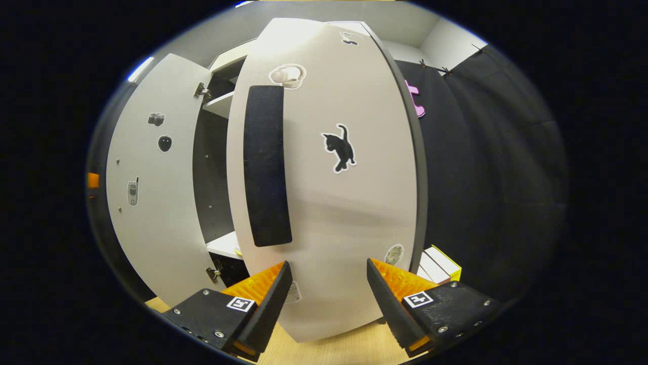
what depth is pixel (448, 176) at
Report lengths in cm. 50.9 cm.
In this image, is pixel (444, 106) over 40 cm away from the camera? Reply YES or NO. YES.
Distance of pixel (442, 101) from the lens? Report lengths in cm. 49.7 cm.
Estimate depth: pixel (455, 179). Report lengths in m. 0.503 m.
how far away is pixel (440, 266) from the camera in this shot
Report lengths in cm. 23.9 cm.
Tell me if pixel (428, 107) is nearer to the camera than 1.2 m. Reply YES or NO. YES.
